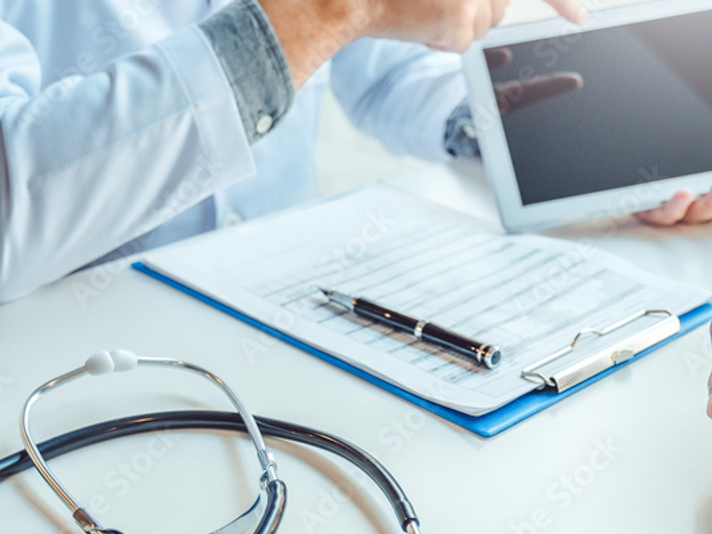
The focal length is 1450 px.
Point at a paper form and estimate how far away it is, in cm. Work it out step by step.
Pixel: (421, 285)
Opposite edges: (149, 257), (704, 301)
Apparent span = √((704 - 149)² + (301 - 257)²) = 557 px
Actual span ≈ 31.9 cm
Depth = focal length × actual span / apparent span = 1450 × 31.9 / 557 = 83.0 cm
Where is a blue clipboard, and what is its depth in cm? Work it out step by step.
Pixel: (447, 413)
Opposite edges: (132, 265), (707, 321)
Apparent span = √((707 - 132)² + (321 - 265)²) = 578 px
Actual span ≈ 28.0 cm
Depth = focal length × actual span / apparent span = 1450 × 28.0 / 578 = 70.2 cm
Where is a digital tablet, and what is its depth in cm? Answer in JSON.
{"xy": [650, 104], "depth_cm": 92.4}
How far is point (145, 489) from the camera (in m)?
0.65
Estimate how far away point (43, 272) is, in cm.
82.1
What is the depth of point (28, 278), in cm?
81.8
